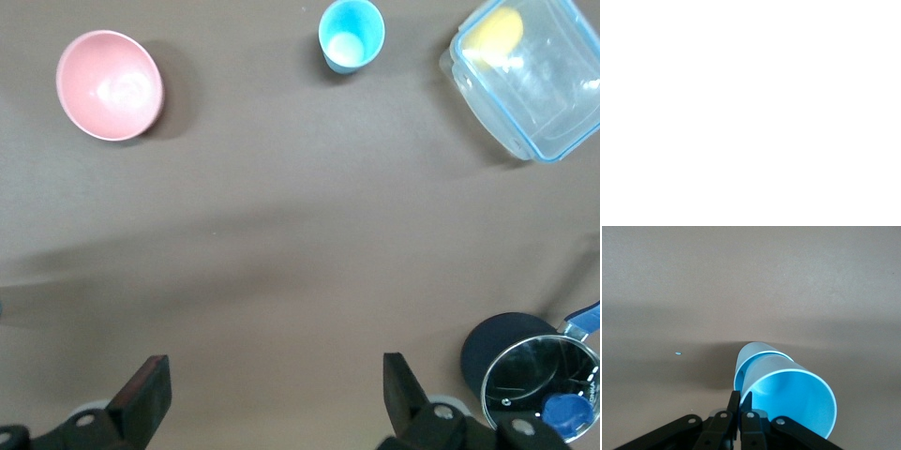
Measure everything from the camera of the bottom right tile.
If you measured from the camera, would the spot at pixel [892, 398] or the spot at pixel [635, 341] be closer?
spot at pixel [635, 341]
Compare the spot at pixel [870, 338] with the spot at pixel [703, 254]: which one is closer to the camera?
spot at pixel [703, 254]
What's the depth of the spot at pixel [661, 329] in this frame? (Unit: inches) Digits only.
9.9
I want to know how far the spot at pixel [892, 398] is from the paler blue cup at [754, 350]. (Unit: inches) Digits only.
12.0
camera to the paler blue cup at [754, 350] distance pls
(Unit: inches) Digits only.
8.6
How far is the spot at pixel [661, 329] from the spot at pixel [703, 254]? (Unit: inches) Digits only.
4.6
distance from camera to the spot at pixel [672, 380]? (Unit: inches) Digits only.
10.7
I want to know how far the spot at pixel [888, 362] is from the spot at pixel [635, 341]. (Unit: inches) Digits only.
16.2
